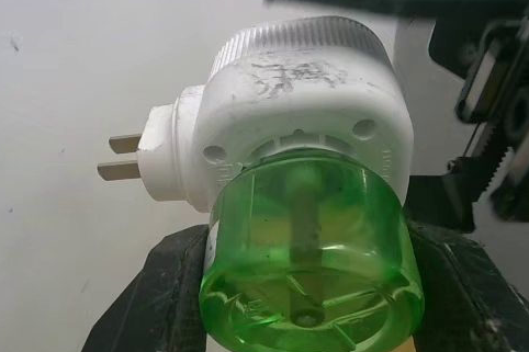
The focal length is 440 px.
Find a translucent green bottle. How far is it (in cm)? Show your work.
Pixel: (311, 286)
Endpoints: (206, 258), (414, 258)
Size in pixels = 414 - 206 = 208 px
Physical size: about 3.6 cm
Depth = focal length * physical size / size in pixels = 440 * 3.6 / 208 = 7.6 cm
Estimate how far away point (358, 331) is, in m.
0.080
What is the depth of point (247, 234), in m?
0.075
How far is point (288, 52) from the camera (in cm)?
9.1
